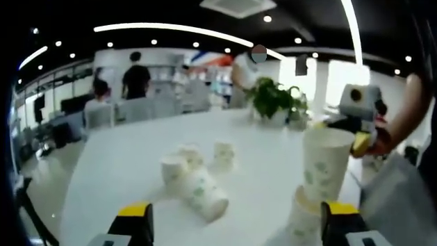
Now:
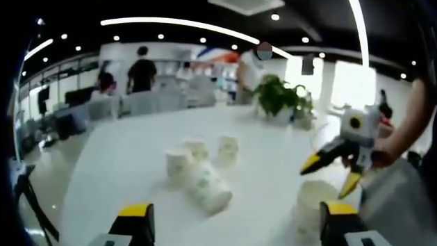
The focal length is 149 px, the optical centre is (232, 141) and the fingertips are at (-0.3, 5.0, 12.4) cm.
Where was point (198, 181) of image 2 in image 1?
[194, 190]
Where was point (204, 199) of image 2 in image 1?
[201, 208]
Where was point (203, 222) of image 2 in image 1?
[201, 228]
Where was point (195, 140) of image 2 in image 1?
[190, 147]
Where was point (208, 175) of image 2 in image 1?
[203, 183]
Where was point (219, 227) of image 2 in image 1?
[217, 235]
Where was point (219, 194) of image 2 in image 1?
[215, 203]
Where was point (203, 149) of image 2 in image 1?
[198, 156]
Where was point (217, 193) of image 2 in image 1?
[214, 201]
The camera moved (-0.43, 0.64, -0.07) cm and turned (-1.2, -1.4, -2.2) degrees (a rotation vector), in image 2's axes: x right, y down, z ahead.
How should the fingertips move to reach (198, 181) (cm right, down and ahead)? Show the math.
Match in image 1: (194, 190)
Lens distortion: small
With the camera's turn undone = (194, 190) rotated by (1.2, 1.4, 2.2) degrees = (196, 185)
Shift in y = 185 − 181 = 4 px, too small to triangulate
Depth ≈ 26.4 cm
Right of the camera ≈ -6.4 cm
Down from the camera ≈ 7.5 cm
Offset = (right, down, depth) − fingertips = (-6.4, 7.5, 26.4) − (-0.3, 5.0, 12.4) = (-6.1, 2.5, 14.0) cm
Between the fingers? no
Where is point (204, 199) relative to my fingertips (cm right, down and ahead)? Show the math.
Match in image 1: (201, 208)
Lens distortion: small
With the camera's turn undone = (201, 208) rotated by (1.2, 1.4, 2.2) degrees = (203, 203)
Shift in y = 203 − 199 = 4 px, too small to triangulate
Depth ≈ 24.6 cm
Right of the camera ≈ -5.0 cm
Down from the camera ≈ 10.3 cm
Offset = (right, down, depth) − fingertips = (-5.0, 10.3, 24.6) − (-0.3, 5.0, 12.4) = (-4.7, 5.3, 12.2) cm
Between the fingers? no
